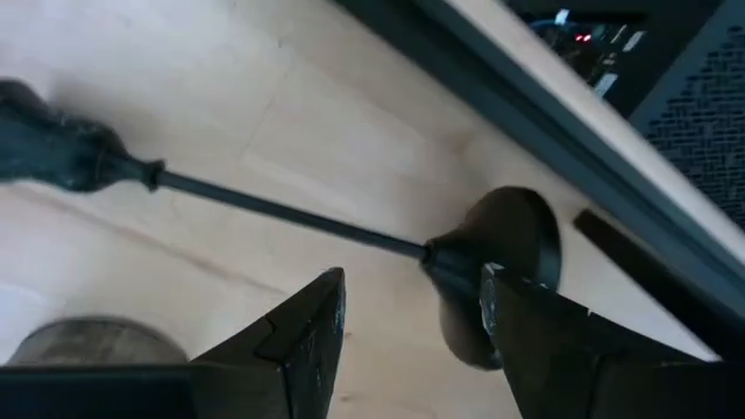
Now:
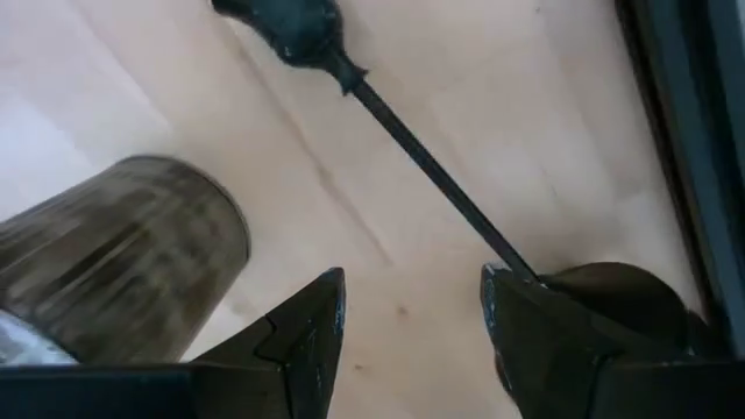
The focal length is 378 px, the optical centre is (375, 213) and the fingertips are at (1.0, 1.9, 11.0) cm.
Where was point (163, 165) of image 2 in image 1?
[51, 333]
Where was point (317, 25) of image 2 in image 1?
[80, 144]
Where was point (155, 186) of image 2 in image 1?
[48, 359]
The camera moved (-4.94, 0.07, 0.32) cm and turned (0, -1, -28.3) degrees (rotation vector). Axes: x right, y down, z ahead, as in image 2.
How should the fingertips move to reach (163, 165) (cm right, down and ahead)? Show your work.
In image 1: (51, 333)
Lens distortion: small
Corrected for the turn = (51, 333) rotated by (0, 1, 28.3) degrees = (44, 167)
Shift in x = 44 − 163 = -119 px
Pixels from centre = 44 − 375 = -331 px
Depth = (focal length × move right − pixels from centre × move ahead) ÷ shift = (378 × (-4.94) − (-331) × 0.32) ÷ (-119) = (-1867.32 − (-105.92)) ÷ (-119) = -1761.4 ÷ (-119) = 14.8 cm
Right of the camera = (x − centre x) × depth ÷ focal length = (163 − 375) × 14.8 ÷ 378 = -8.3 cm
Down from the camera = (y − centre y) × depth ÷ focal length = (165 − 213) × 14.8 ÷ 378 = -1.9 cm
Offset = (right, down, depth) − fingertips = (-8.3, -1.9, 14.8) − (1.0, 1.9, 11.0) = (-9.3, -3.8, 3.8) cm
Would the fingertips close on that exact spot? no
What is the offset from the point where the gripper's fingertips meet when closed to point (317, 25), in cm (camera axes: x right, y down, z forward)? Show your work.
In image 1: (80, 144)
Lens distortion: small
Corrected for the turn = (80, 144) rotated by (0, 1, 28.3) degrees = (157, 16)
Shift in x = 157 − 317 = -160 px
Pixels from centre = 157 − 375 = -218 px
Depth = (focal length × move right − pixels from centre × move ahead) ÷ shift = (378 × (-4.94) − (-218) × 0.32) ÷ (-160) = (-1867.32 − (-69.76)) ÷ (-160) = -1797.56 ÷ (-160) = 11.2 cm
Right of the camera = (x − centre x) × depth ÷ focal length = (317 − 375) × 11.2 ÷ 378 = -1.7 cm
Down from the camera = (y − centre y) × depth ÷ focal length = (25 − 213) × 11.2 ÷ 378 = -5.6 cm
Offset = (right, down, depth) − fingertips = (-1.7, -5.6, 11.2) − (1.0, 1.9, 11.0) = (-2.7, -7.5, 0.2) cm
Would the fingertips close on that exact spot? no
